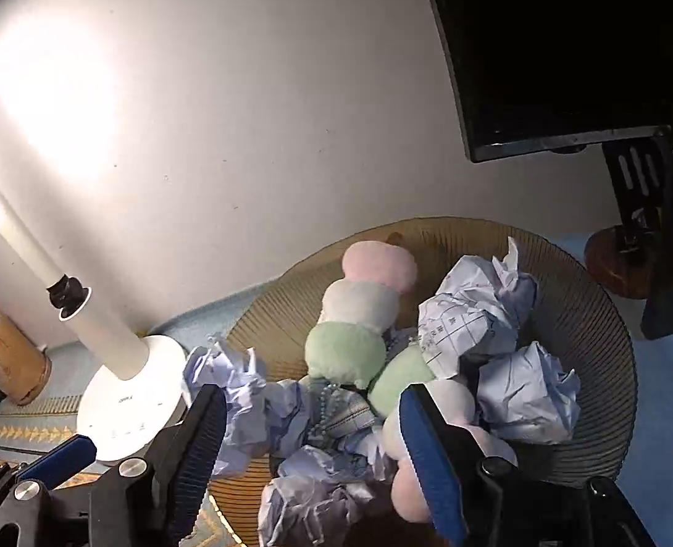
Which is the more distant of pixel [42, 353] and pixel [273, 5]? pixel [42, 353]
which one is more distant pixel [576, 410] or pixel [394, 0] pixel [394, 0]
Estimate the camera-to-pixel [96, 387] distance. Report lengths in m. 0.360 metres
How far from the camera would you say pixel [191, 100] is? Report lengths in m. 0.259 metres
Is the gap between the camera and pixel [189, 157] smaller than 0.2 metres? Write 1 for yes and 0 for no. 0
